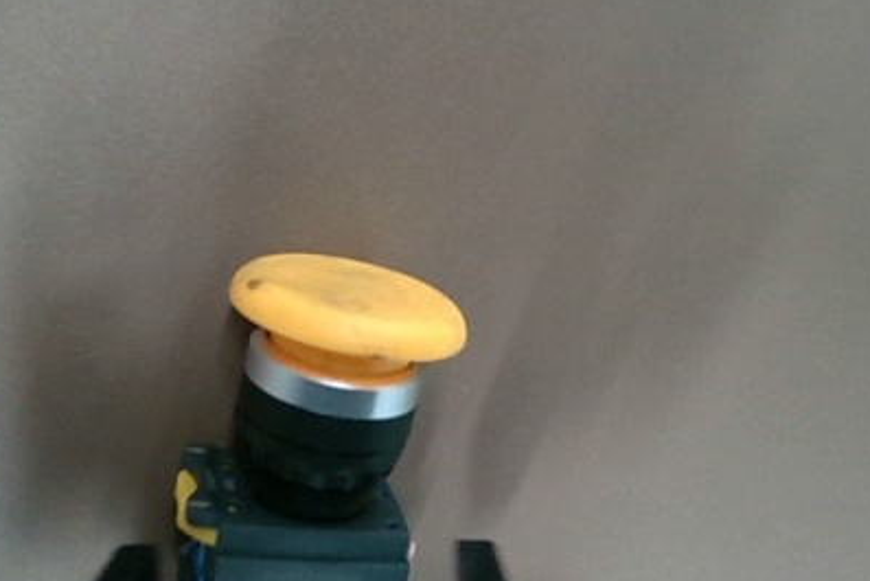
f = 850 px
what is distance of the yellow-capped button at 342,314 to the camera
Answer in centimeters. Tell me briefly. The yellow-capped button at 342,314 sits 12.2 centimeters from the camera.
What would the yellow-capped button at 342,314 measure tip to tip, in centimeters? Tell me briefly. At full length, the yellow-capped button at 342,314 measures close to 3.6 centimeters.
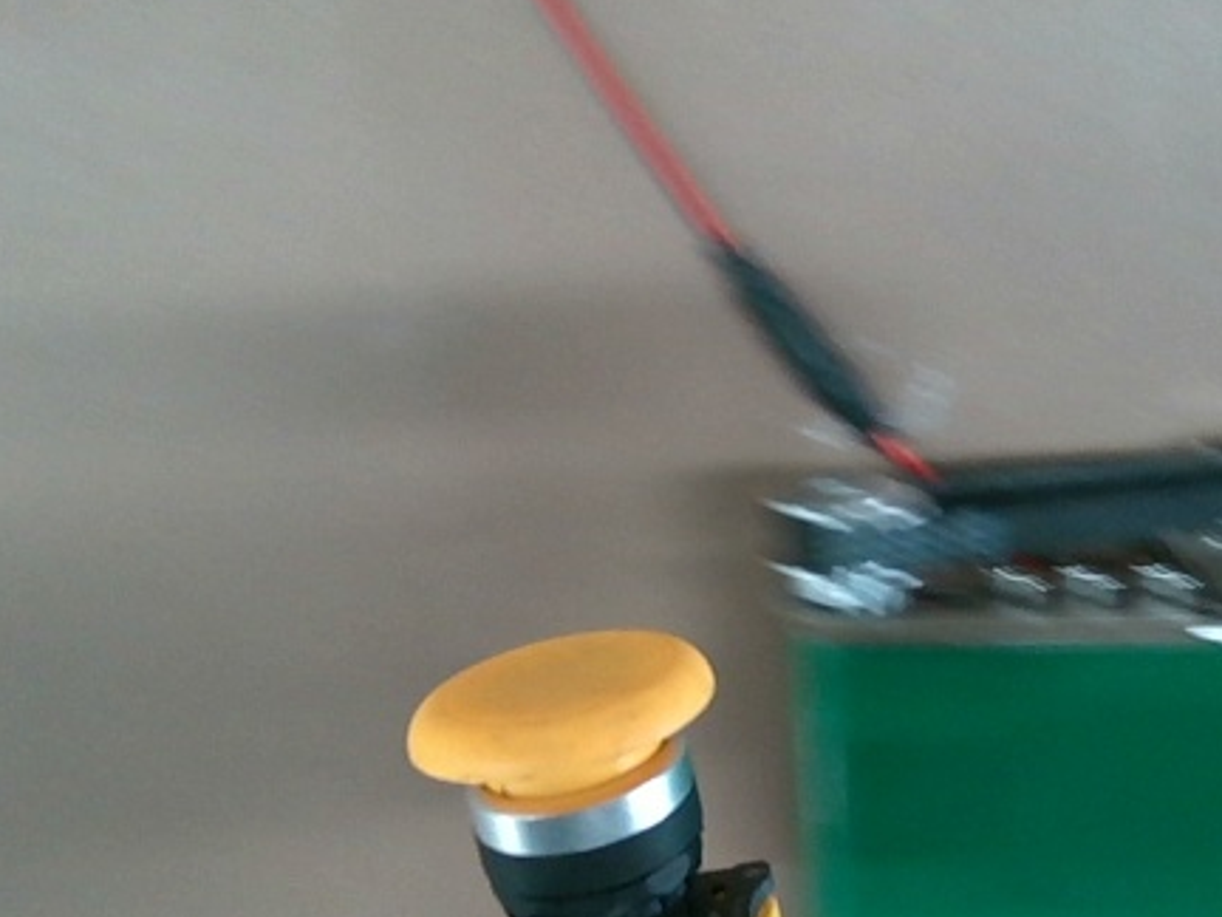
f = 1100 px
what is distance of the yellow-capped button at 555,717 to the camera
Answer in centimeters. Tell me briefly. The yellow-capped button at 555,717 sits 12.9 centimeters from the camera.
